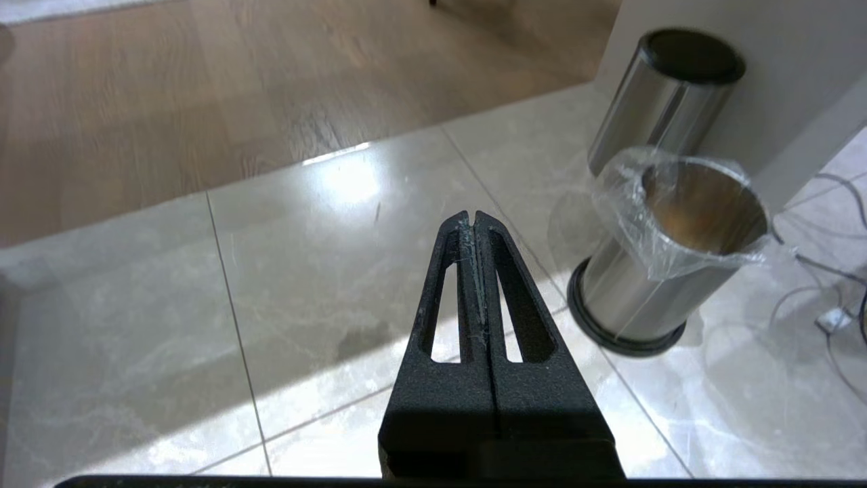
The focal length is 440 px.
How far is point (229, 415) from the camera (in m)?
0.732
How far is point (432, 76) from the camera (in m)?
1.356
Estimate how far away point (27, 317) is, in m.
0.830
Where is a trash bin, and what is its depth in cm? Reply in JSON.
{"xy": [685, 72], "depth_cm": 82.5}
